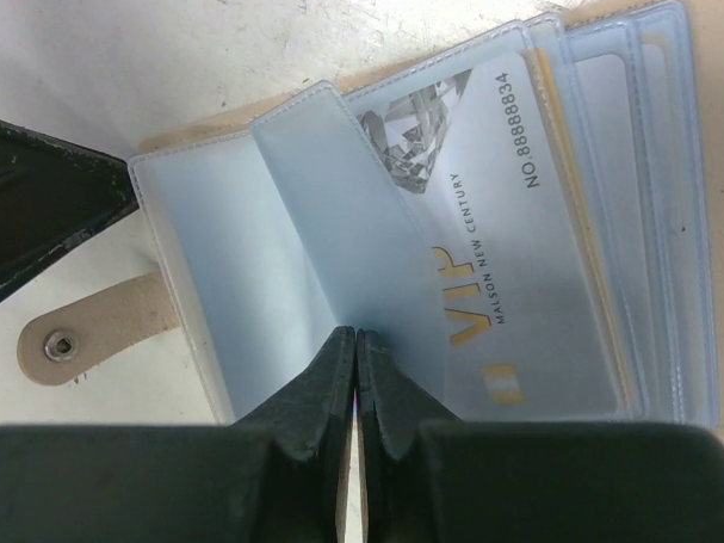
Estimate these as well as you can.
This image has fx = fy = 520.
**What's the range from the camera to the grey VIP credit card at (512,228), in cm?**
It's roughly 12.2 centimeters from the lens.

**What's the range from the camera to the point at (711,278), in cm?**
It's roughly 11.7 centimeters from the lens.

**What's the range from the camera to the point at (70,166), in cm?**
It's roughly 14.5 centimeters from the lens.

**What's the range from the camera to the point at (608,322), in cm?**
It's roughly 12.1 centimeters from the lens.

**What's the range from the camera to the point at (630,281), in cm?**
It's roughly 11.7 centimeters from the lens.

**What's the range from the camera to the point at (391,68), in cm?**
It's roughly 13.0 centimeters from the lens.

